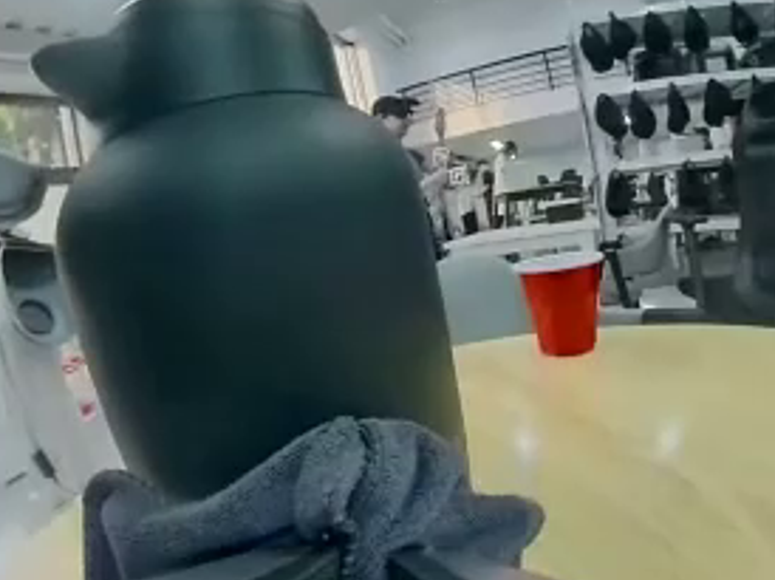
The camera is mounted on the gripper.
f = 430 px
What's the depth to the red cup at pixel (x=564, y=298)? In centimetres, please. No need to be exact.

31 centimetres.

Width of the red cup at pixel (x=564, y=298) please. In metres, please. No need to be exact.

0.06 metres.

